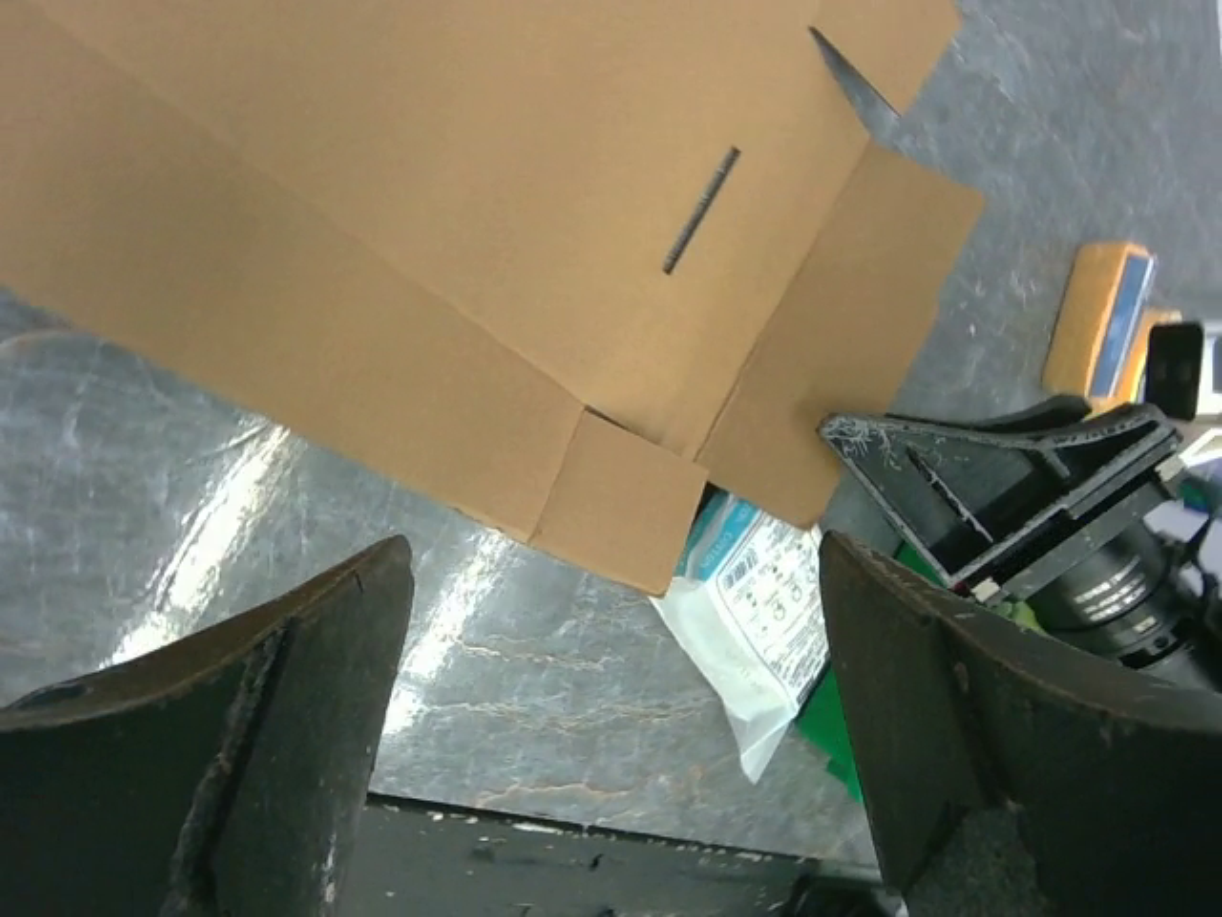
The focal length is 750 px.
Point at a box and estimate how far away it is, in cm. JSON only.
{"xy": [558, 258], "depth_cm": 26.5}
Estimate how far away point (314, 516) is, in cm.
23.7
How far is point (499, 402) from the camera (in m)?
0.263
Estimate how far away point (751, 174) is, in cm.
31.1
